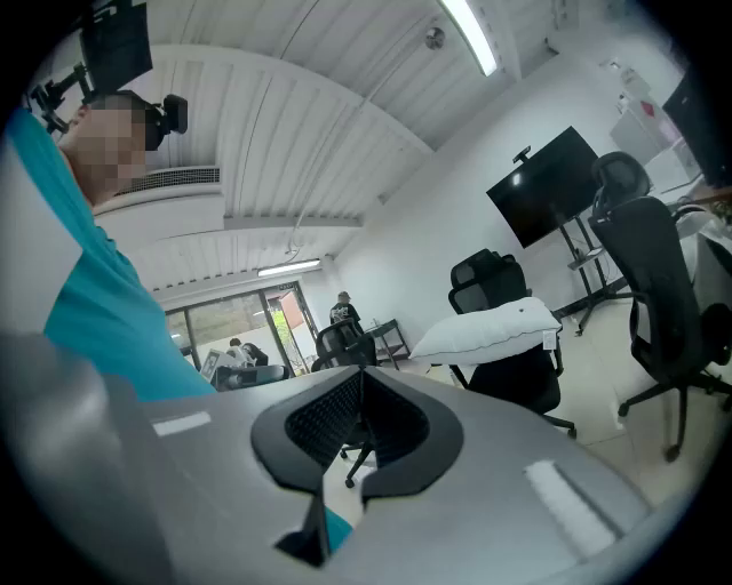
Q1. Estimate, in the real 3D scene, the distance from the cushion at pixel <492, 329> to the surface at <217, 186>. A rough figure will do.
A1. ~2.1 meters.

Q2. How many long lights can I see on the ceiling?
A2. Two

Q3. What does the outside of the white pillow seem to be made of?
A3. Fabric

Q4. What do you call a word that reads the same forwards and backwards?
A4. A palindrome

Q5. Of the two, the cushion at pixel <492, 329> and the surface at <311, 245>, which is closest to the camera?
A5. The cushion at pixel <492, 329>.

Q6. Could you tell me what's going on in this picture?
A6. A fisheye view of a bright office-like room shows a person in a teal and white top on the left, black wheeled chairs, a white pillow on one of them, a large screen on a stand, and people in the background.

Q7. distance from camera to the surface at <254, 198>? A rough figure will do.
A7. ~1.7 meters.

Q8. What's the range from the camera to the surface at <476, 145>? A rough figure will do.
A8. ~1.6 meters.

